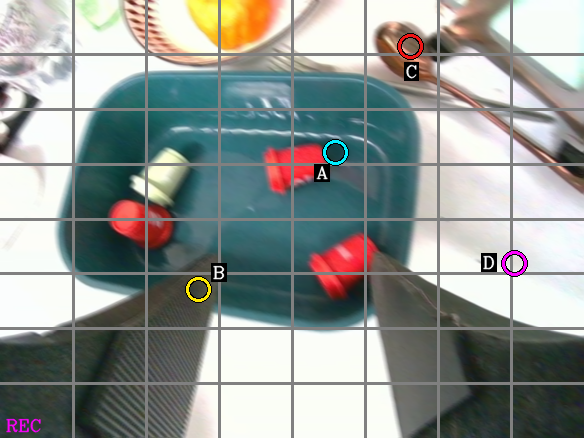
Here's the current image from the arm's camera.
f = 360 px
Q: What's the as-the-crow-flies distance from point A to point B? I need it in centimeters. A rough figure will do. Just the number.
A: 19
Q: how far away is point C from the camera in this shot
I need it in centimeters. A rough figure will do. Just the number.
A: 28
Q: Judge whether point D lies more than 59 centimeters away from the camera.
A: no
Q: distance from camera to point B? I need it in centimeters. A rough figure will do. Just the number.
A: 13
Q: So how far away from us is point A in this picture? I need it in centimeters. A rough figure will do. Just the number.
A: 29
